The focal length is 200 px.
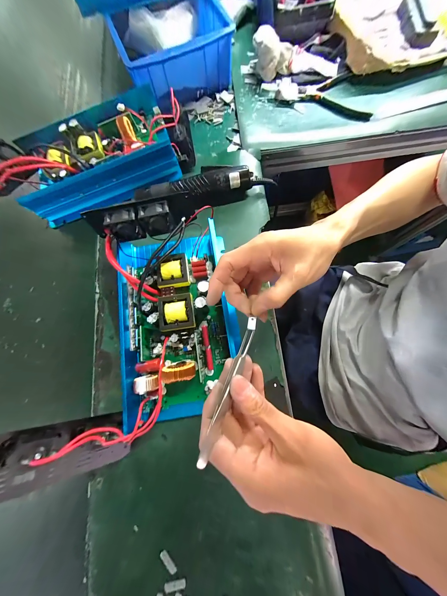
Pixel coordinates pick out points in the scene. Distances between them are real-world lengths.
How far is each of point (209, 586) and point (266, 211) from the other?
52.0 centimetres

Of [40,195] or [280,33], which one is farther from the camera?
[280,33]

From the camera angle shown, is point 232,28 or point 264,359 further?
point 232,28

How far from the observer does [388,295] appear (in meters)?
0.308

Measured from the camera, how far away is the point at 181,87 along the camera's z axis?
0.367 meters

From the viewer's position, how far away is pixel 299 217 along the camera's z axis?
101.0 cm

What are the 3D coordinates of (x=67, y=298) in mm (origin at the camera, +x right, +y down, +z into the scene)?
(-268, 2, 335)

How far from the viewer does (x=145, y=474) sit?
0.258 m

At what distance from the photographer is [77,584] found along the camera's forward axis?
0.363 meters

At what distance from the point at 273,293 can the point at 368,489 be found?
16.1 centimetres

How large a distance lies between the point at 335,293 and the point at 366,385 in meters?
0.173

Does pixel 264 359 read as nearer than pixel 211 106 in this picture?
Yes

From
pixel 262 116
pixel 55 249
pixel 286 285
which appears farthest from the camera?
pixel 262 116

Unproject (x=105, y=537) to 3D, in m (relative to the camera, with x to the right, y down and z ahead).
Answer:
(-0.146, 0.298, 0.242)

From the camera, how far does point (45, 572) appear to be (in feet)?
1.222

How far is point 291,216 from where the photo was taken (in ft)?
3.371

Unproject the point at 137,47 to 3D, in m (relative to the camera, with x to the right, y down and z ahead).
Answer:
(-0.165, -0.478, 0.373)

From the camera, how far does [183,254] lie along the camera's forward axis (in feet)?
0.922

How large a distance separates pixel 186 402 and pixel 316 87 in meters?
0.612

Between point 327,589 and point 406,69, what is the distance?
826 mm

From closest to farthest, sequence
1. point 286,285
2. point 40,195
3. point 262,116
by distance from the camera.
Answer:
1. point 286,285
2. point 40,195
3. point 262,116

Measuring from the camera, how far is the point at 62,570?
14.92 inches

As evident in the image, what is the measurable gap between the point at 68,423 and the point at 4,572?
0.519 metres
